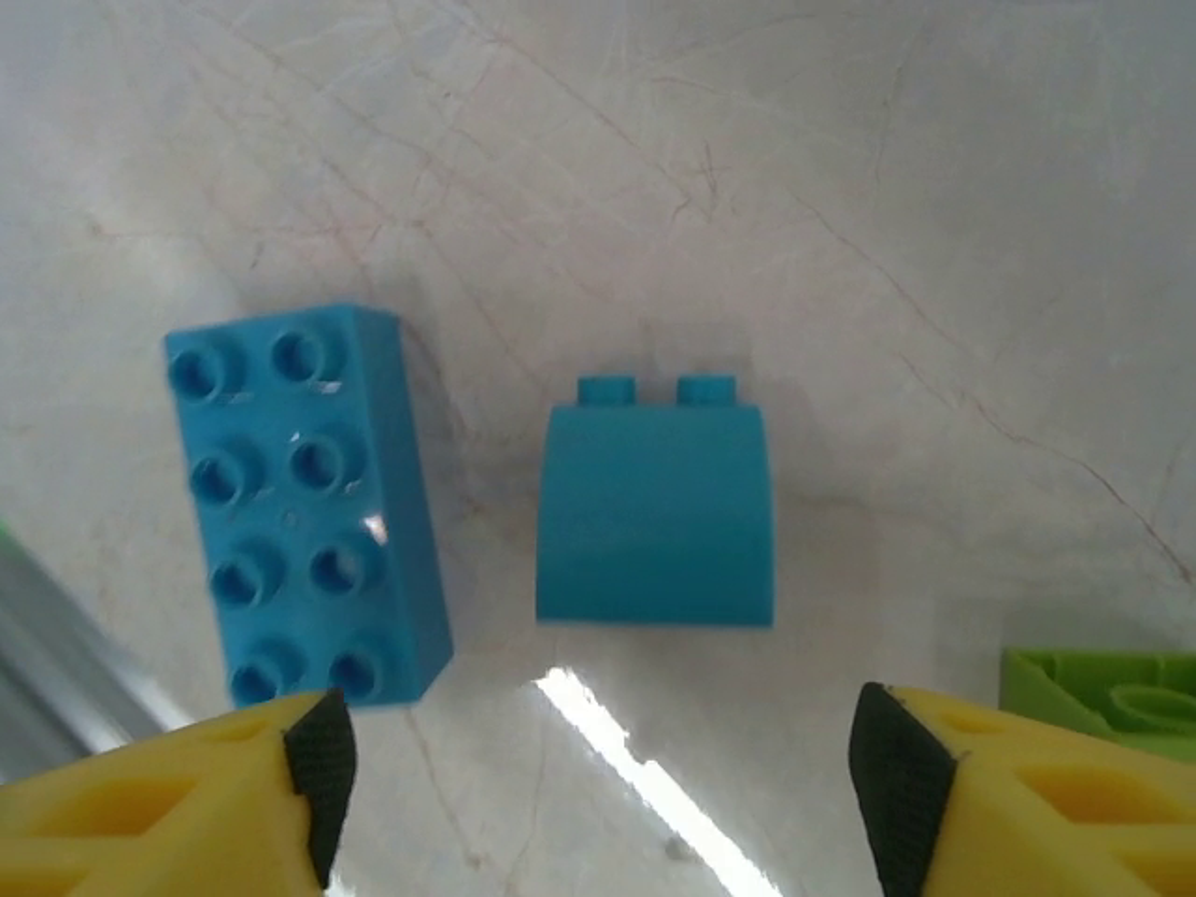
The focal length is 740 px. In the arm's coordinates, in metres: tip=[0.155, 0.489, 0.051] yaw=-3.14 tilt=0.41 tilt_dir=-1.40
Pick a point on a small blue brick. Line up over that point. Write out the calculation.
Small blue brick: pixel (292, 402)
Where the gripper would land: (614, 637)
Error right in the picture ≈ -0.048 m
Error up in the picture ≈ 0.042 m
Picture right, in the arm's axes = (cos(yaw), sin(yaw)) = (cos(-3.14), sin(-3.14)) = (-1.000, -0.002)
Picture up, in the arm's axes = (-sin(yaw), cos(yaw)) = (0.002, -1.000)
Move = error right · picture right + error up · picture up = -0.048 · (-1.000, -0.002) + 0.042 · (0.002, -1.000) = (0.048, -0.042) m
New position = tip + move = (0.155, 0.489) + (0.048, -0.042) = (0.203, 0.447) m
Length of the move = √(0.048² + (-0.042)²) = 0.064 m
Lined up before moving (within 0.02 m)? 0.064 ≥ 0.02, so no
